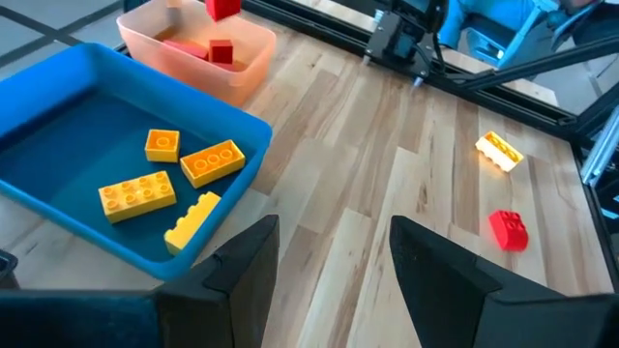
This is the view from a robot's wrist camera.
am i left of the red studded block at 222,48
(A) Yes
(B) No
B
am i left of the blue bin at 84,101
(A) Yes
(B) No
B
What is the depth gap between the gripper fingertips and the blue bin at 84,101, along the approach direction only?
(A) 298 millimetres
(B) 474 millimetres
A
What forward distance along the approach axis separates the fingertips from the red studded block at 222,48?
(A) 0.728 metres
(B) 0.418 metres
B
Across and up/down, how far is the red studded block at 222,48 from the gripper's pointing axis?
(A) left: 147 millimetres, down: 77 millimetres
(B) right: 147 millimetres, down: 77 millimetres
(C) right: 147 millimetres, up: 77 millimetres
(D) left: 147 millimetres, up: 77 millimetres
D
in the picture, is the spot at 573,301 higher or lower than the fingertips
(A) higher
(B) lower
B
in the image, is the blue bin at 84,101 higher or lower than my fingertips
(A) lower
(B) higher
B
